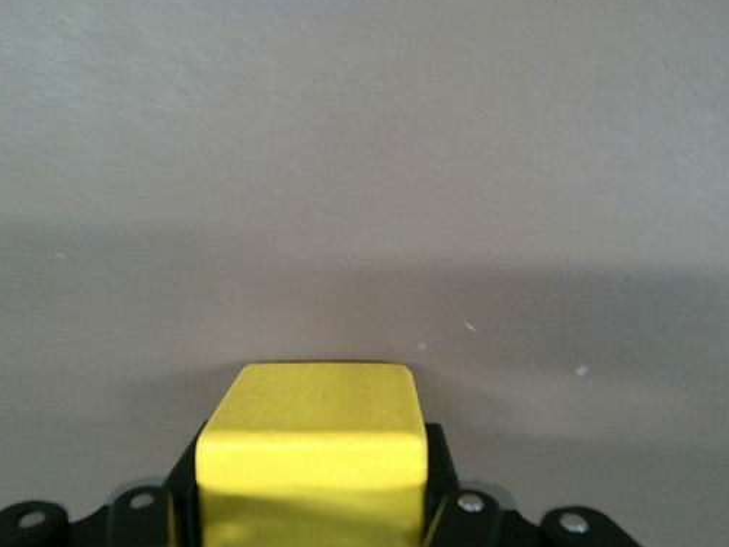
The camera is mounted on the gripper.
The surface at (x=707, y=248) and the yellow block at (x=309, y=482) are 13.2 cm apart.
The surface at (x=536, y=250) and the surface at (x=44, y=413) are 15.8 cm apart.
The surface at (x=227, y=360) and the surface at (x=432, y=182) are 8.1 cm apart.
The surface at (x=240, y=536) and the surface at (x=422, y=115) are 11.6 cm apart.
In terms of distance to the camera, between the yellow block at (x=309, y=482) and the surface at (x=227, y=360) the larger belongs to the surface at (x=227, y=360).
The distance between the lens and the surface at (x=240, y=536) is 12.4 cm.
